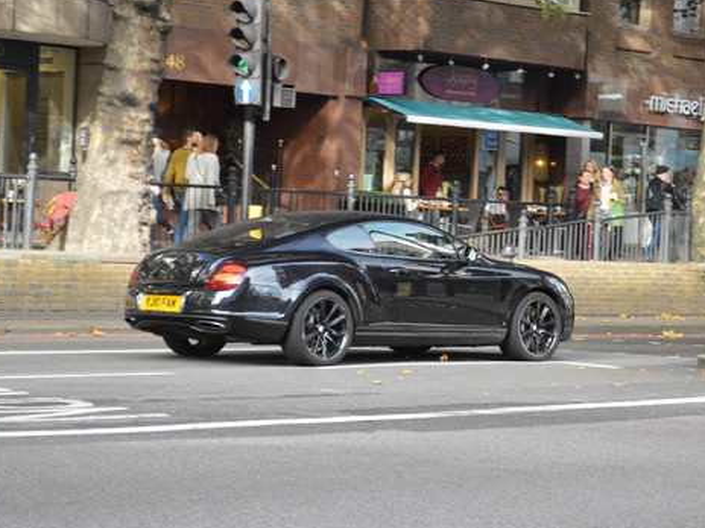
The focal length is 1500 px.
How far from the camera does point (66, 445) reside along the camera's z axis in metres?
7.91

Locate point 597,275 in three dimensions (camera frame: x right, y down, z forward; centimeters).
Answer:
(367, 17, 2245)

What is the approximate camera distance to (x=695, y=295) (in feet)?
78.0

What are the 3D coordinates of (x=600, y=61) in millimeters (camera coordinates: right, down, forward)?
(5124, -4184, 30958)

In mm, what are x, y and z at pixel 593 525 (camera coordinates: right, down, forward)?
(1019, 1109, 6354)

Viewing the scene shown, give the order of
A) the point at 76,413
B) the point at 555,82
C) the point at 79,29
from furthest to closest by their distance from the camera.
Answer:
the point at 555,82 → the point at 79,29 → the point at 76,413

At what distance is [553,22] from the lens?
29.4 meters

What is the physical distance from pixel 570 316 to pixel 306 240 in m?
3.30

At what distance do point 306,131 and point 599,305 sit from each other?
7.88 m

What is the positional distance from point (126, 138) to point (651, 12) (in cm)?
1675

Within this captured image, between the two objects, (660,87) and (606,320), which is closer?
(606,320)

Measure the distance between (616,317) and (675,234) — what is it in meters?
2.61

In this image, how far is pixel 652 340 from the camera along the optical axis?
19.2 meters

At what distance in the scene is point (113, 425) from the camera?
8.70 meters

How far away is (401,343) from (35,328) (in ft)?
15.0

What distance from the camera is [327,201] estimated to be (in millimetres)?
21080

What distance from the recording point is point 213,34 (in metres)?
25.9

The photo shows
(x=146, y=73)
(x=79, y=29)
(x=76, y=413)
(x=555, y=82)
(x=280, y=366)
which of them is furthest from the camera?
(x=555, y=82)

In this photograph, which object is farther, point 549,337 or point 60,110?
point 60,110

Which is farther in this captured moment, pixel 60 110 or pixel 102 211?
pixel 60 110

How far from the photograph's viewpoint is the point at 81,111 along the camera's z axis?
25347 mm

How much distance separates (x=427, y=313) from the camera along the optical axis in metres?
13.9

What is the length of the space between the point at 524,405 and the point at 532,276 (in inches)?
172
